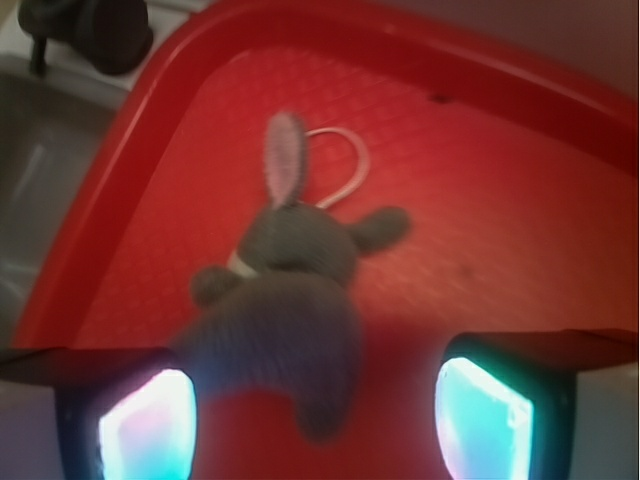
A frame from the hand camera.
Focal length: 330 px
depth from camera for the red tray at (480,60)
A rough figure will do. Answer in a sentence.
From the lens, the red tray at (480,60) is about 11 centimeters away.
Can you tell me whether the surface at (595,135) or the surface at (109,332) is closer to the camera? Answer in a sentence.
Depth-wise, of the surface at (595,135) and the surface at (109,332), the nearer is the surface at (595,135).
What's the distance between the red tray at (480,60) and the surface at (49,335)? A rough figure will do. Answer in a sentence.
The 3D distance between the red tray at (480,60) and the surface at (49,335) comes to 20 centimeters.
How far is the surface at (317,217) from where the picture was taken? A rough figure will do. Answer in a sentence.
Measured from the camera, the surface at (317,217) is 10 centimeters away.
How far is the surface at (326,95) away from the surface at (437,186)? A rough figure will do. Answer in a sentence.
The real-world distance between the surface at (326,95) and the surface at (437,186) is approximately 6 centimeters.
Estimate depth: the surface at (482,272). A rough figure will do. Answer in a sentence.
In this image, the depth of the surface at (482,272) is roughly 11 centimeters.
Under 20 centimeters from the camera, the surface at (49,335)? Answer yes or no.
yes
